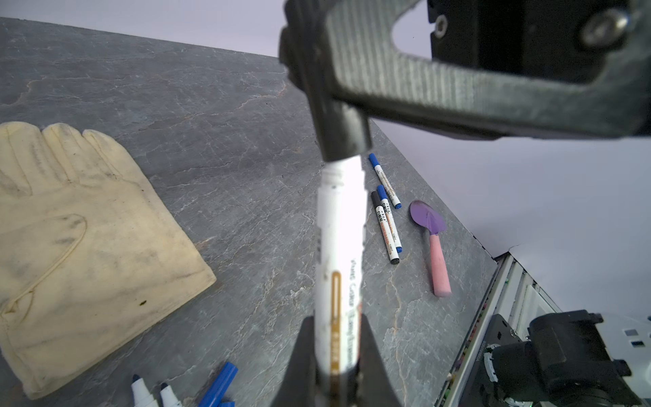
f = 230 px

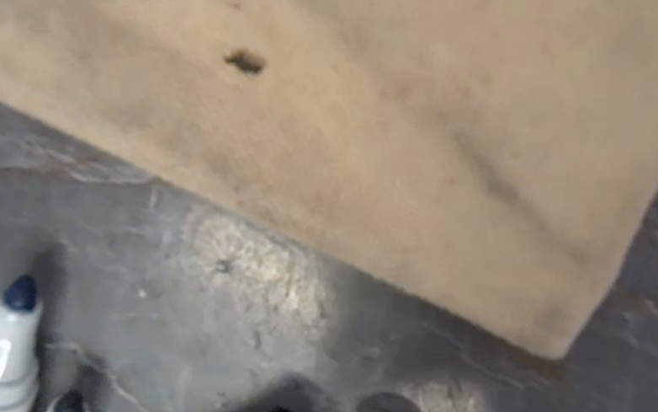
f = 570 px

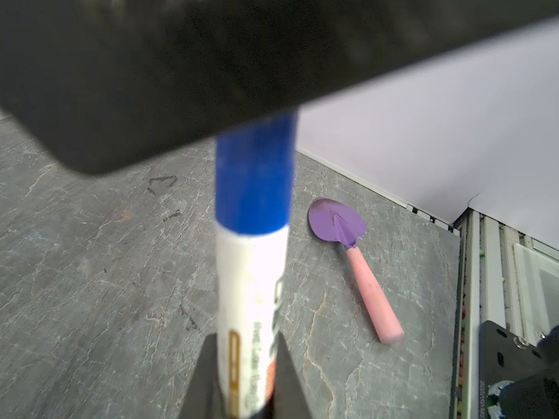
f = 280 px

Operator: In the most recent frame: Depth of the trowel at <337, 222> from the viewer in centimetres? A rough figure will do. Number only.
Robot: 40
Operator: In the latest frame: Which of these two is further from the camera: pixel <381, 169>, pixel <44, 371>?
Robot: pixel <381, 169>
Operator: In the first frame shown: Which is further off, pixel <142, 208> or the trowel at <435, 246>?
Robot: trowel at <435, 246>
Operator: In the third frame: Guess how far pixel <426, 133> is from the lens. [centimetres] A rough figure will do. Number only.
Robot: 50
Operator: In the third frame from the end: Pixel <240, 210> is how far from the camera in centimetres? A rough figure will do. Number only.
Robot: 31
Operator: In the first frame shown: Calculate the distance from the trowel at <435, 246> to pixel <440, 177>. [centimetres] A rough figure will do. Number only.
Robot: 24
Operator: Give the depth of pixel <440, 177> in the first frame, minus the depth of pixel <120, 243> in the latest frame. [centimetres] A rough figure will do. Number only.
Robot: 27
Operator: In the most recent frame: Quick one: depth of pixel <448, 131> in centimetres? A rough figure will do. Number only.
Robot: 49
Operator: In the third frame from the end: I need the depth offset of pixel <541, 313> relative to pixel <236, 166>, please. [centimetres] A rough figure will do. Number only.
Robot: 14
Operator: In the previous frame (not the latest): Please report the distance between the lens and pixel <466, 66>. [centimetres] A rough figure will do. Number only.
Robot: 8
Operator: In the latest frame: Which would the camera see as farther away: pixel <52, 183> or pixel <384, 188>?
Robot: pixel <384, 188>
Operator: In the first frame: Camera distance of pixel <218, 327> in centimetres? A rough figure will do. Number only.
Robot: 23
